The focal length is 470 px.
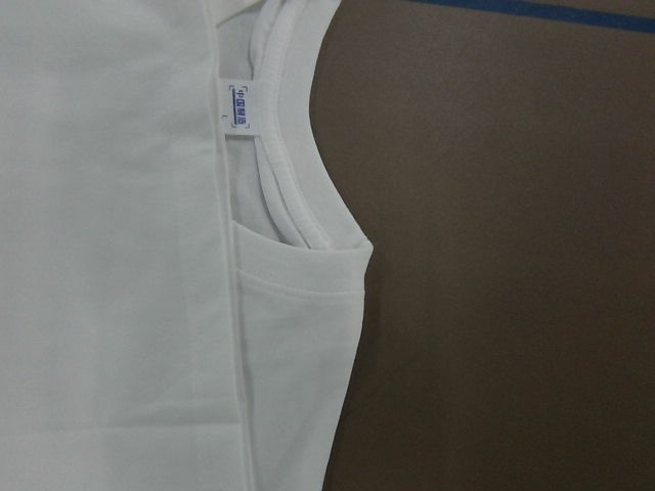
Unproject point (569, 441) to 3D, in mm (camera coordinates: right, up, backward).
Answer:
(117, -96, -229)

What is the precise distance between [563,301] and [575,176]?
69 mm

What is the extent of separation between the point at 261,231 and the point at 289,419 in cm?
9.1

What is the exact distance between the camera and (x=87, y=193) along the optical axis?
0.232 metres

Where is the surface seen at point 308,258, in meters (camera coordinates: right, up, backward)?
(-0.010, -0.007, -0.231)

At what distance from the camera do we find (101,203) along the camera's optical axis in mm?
232

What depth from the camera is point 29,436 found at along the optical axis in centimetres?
20.9

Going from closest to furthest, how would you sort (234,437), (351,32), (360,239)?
(234,437)
(360,239)
(351,32)

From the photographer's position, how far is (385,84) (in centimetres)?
25.9

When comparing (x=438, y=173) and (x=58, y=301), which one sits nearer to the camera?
(x=58, y=301)

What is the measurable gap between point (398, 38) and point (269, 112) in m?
0.086

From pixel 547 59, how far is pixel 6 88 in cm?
29.0

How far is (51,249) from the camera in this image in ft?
0.741

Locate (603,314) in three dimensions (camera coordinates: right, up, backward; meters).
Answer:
(0.141, -0.036, -0.242)

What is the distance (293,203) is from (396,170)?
0.189ft

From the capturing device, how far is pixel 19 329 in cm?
21.7

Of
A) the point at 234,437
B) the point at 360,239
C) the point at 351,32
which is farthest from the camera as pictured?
the point at 351,32

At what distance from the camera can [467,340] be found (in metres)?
0.235

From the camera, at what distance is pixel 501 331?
9.34 inches

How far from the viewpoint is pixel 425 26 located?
10.56 inches

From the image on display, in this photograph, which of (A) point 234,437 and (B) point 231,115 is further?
(B) point 231,115

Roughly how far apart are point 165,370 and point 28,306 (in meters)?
0.071
